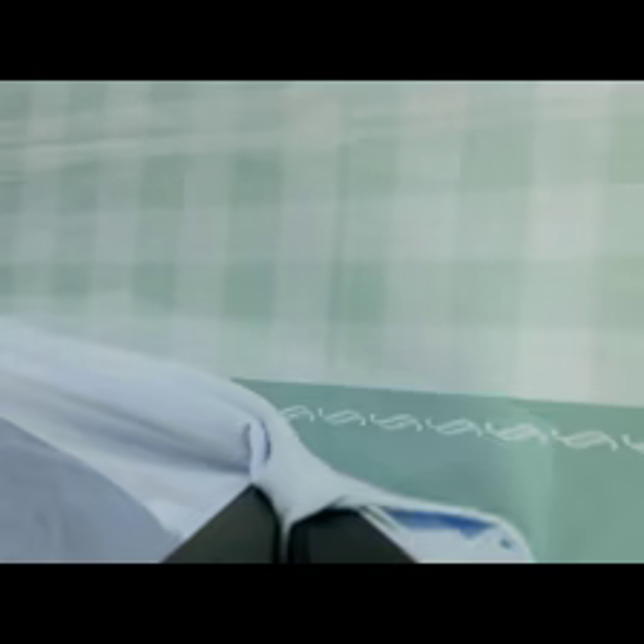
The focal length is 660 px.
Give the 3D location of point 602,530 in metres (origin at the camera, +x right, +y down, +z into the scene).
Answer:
(0.173, 0.093, 0.356)

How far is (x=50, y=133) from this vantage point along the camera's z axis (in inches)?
21.48

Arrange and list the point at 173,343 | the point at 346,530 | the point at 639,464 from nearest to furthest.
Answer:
the point at 346,530 < the point at 639,464 < the point at 173,343

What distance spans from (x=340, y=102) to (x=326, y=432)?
0.223 metres

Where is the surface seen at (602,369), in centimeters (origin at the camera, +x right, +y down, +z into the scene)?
(17.8, 0.6, 36.5)

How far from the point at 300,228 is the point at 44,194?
23.2cm

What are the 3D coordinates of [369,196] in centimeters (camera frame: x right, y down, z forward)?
(5.9, -10.6, 43.3)

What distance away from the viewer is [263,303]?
1.497 feet

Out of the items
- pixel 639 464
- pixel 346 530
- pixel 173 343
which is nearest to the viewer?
pixel 346 530

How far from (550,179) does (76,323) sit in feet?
1.163

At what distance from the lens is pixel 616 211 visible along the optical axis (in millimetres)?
373

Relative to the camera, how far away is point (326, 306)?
437mm

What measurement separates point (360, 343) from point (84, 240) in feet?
0.800

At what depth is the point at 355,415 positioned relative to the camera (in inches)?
16.62

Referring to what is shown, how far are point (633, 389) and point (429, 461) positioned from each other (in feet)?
0.387

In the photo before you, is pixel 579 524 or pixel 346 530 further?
pixel 579 524

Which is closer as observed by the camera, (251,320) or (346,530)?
(346,530)

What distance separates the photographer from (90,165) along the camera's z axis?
527 mm

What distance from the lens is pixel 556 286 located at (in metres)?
0.381

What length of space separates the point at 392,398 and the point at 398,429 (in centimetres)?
2.0

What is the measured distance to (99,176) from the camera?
522 millimetres

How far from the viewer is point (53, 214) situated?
1.766 ft

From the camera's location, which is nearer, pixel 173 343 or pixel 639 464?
pixel 639 464
